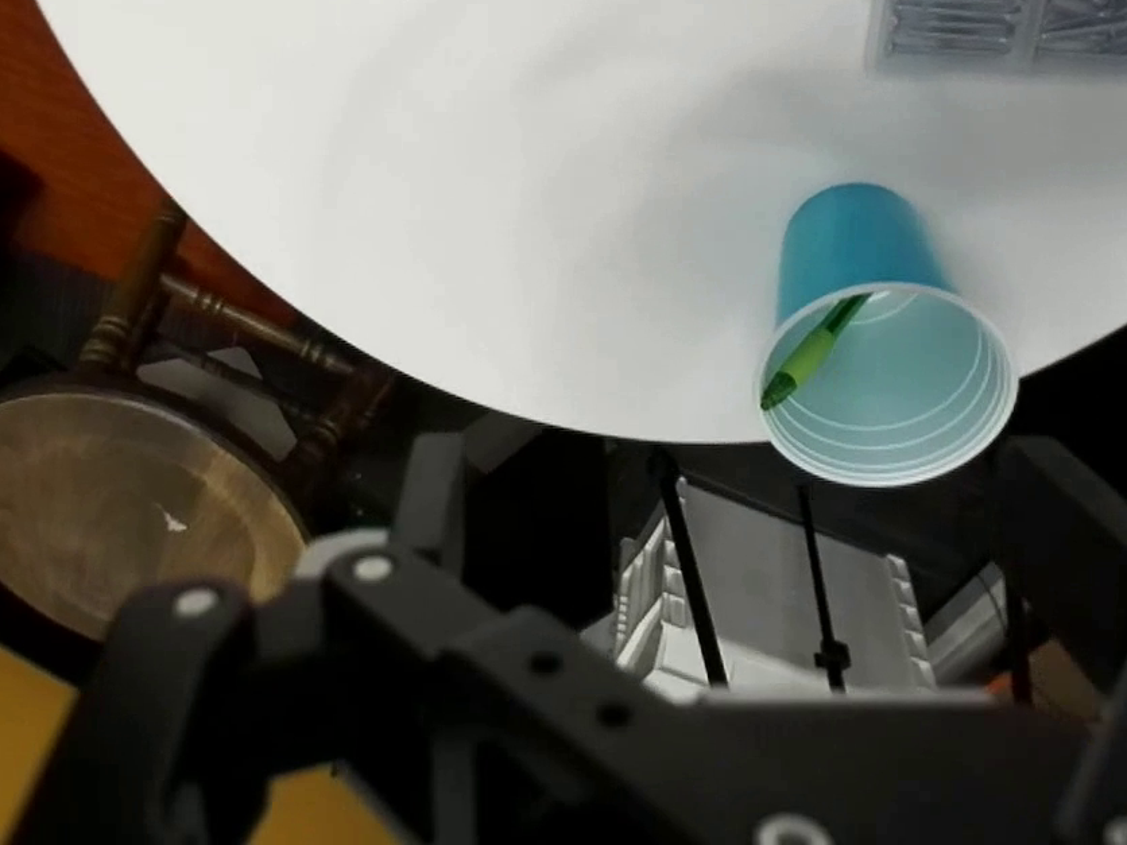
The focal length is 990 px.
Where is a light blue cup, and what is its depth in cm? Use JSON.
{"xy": [905, 402], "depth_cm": 42.4}
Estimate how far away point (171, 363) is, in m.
1.389
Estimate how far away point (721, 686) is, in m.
0.825
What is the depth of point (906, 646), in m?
1.400
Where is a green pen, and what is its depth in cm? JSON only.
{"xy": [816, 348], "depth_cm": 40.1}
